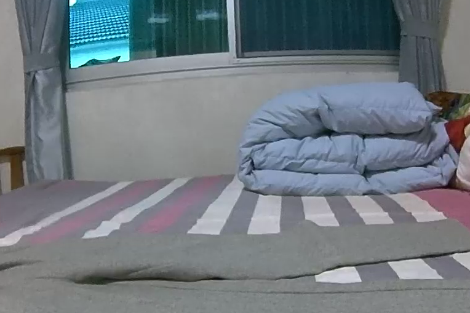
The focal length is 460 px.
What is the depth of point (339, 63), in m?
1.928
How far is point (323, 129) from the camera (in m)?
1.089
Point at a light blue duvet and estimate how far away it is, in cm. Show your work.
Pixel: (360, 136)
Endpoints: (241, 142), (447, 136)
Span in pixels = sqrt((447 - 241)^2 + (142 - 136)^2) = 206 px
True span ≈ 51.5 cm
Depth = focal length * true span / span in pixels = 460 * 51.5 / 206 = 115.0 cm
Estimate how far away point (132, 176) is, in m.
1.988
